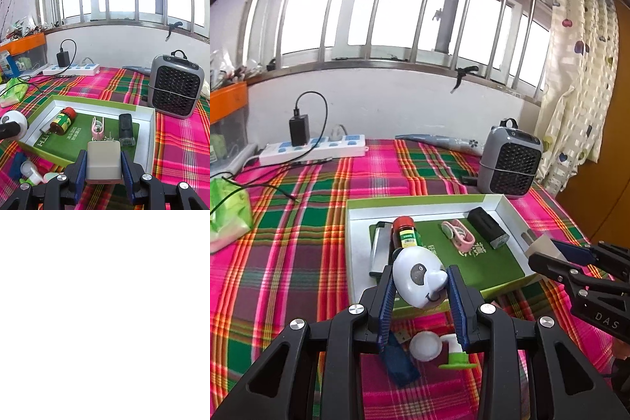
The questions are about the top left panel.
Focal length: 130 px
### Any idea how wide the black block near (125, 128) is?
1.0 inches

### Depth to the grey heater near (174, 89), please.
1: 2.7 inches
2: 3.9 inches
3: 8.4 inches
4: 5.7 inches
3

### Between the white plug adapter near (104, 161) and the red cap near (69, 113), which is at greater depth?
1: the red cap
2: the white plug adapter
1

